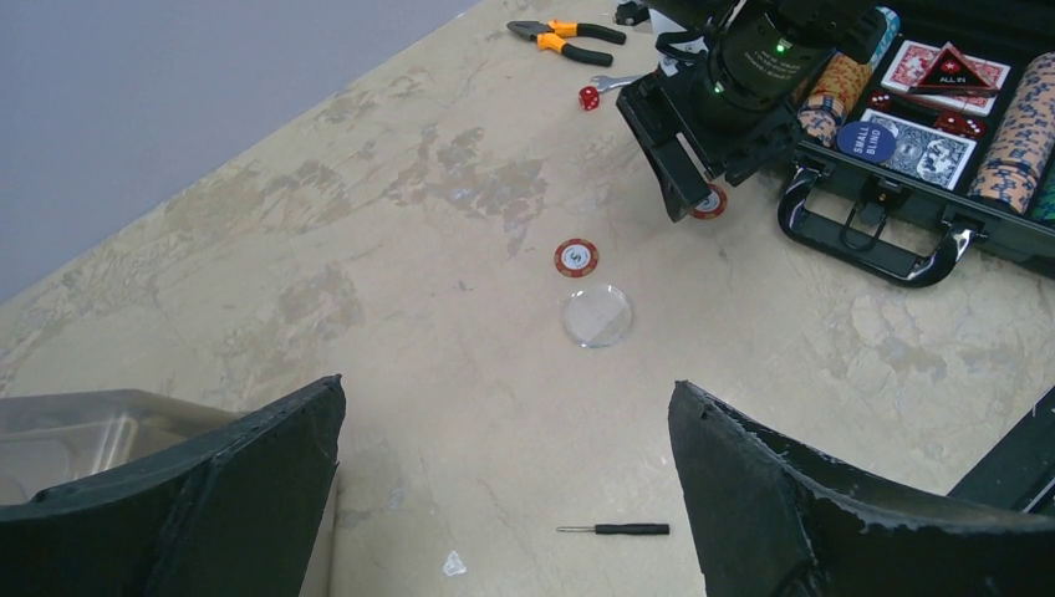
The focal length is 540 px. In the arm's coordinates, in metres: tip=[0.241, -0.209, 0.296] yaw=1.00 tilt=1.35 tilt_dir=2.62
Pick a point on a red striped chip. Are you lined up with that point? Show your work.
Red striped chip: at (576, 255)
Where the gripper would land if lowered straight down: (591, 520)
Error right in the picture: about -0.002 m
Error up in the picture: about 0.226 m
Picture right, in the arm's axes = (cos(yaw), sin(yaw)) = (cos(1.00), sin(1.00)) = (0.540, 0.841)
Picture up, in the arm's axes = (-sin(yaw), cos(yaw)) = (-0.841, 0.540)
Move = error right * picture right + error up * picture up = -0.002 * (0.540, 0.841) + 0.226 * (-0.841, 0.540) = (-0.191, 0.120) m
New position = tip + move = (0.241, -0.209) + (-0.191, 0.120) = (0.050, -0.089) m
Length of the move = sqrt((-0.191)^2 + 0.120^2) = 0.226 m
Lined up (within 0.02 m)? 0.226 >= 0.02, so no
